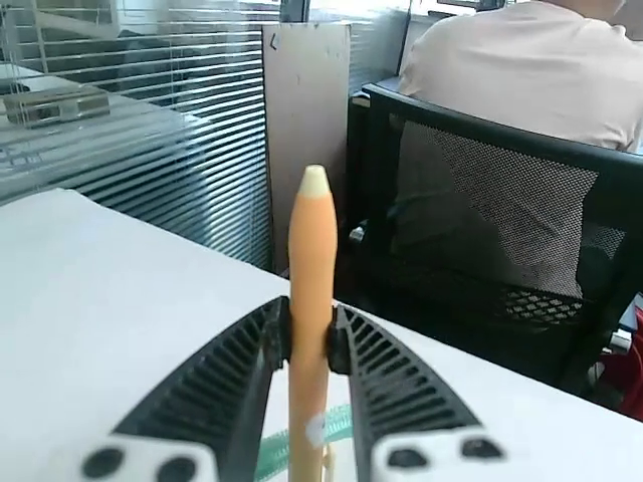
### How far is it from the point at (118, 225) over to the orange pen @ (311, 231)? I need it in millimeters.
625

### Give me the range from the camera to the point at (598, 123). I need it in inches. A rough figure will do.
28

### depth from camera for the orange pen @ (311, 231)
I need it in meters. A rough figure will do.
0.12

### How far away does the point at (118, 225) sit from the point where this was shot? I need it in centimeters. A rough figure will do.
67

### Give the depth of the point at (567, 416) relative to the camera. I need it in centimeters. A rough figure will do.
46

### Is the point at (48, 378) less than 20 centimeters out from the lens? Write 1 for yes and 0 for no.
0

